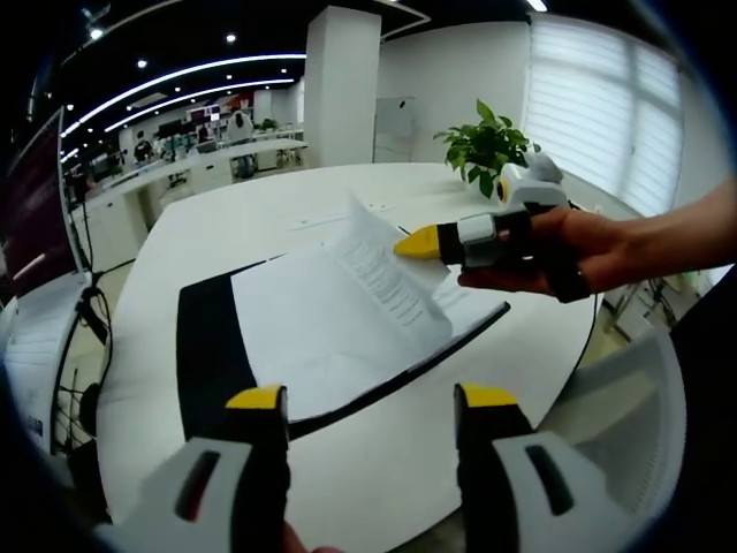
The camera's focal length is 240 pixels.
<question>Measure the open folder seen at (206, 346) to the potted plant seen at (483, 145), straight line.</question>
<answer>0.966 meters</answer>
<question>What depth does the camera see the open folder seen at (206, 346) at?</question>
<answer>0.266 meters</answer>
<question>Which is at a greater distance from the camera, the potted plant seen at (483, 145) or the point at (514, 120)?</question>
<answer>The point at (514, 120)</answer>
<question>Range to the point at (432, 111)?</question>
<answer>2.486 meters</answer>
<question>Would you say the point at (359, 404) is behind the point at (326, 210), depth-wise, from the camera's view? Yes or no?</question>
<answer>No</answer>
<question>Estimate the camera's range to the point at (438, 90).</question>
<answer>2.284 meters</answer>
